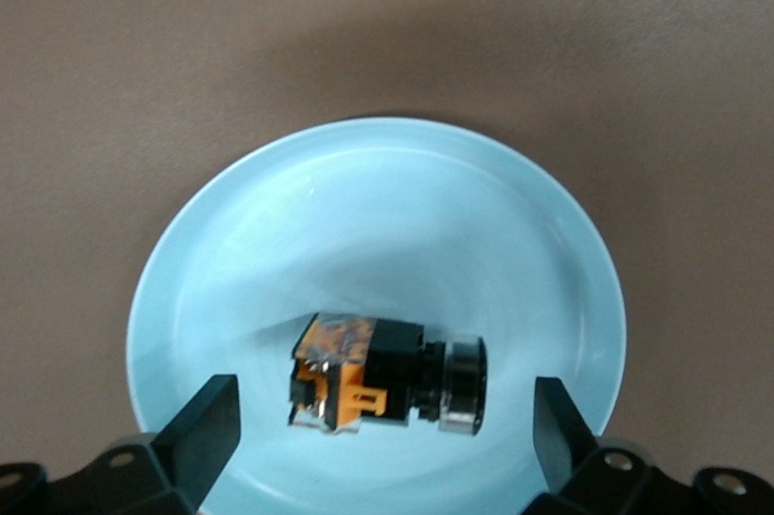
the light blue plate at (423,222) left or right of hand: right
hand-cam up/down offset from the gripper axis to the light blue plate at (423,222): up by 57 millimeters
